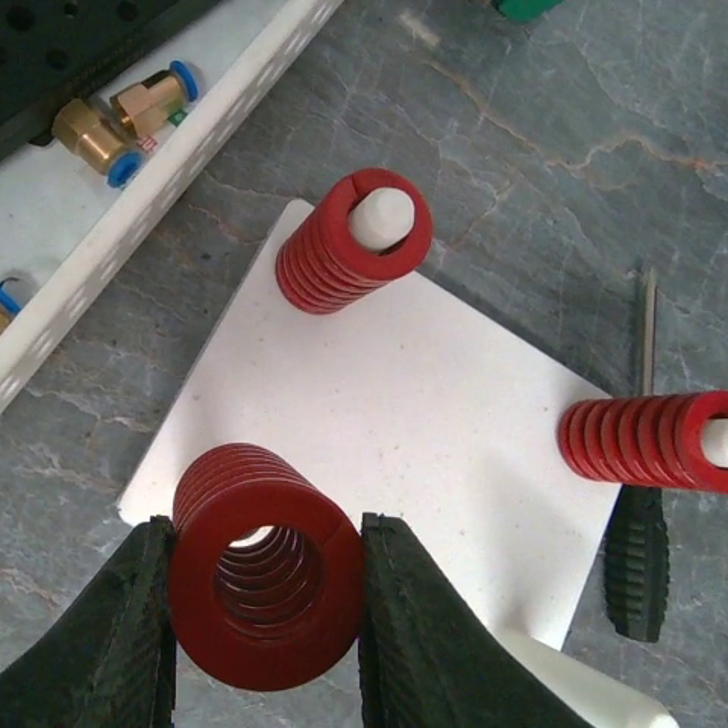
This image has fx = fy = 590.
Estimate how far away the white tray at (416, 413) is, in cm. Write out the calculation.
Actual span ≈ 16.1 cm
Opposite edges: (202, 354), (589, 567)
Apparent span = √((589 - 202)² + (567 - 354)²) = 442 px
Depth = focal length · actual span / apparent span = 590 · 16.1 / 442 = 21.5 cm
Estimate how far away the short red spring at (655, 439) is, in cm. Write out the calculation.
Actual span ≈ 2.9 cm
Opposite edges: (655, 396), (655, 486)
Apparent span = 486 - 396 = 90 px
Depth = focal length · actual span / apparent span = 590 · 2.9 / 90 = 19.0 cm
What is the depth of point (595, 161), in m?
0.255
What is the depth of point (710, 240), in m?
0.265
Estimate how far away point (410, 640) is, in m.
0.068
